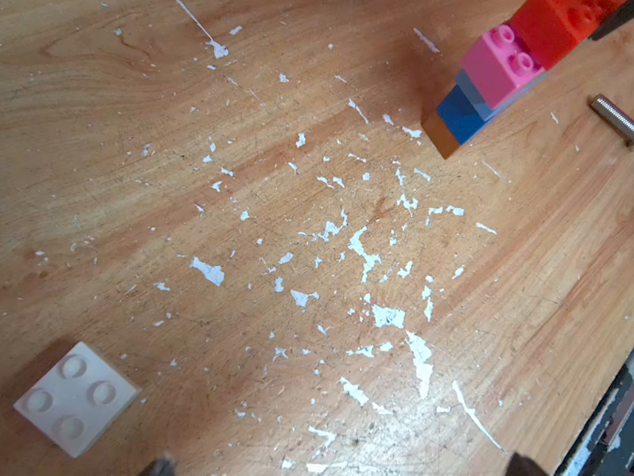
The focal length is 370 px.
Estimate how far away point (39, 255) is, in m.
0.18
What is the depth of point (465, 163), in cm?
29.6
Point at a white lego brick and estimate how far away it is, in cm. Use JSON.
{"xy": [83, 393], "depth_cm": 15.9}
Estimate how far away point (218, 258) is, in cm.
21.2
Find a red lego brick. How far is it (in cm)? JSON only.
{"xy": [569, 6], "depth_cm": 18.1}
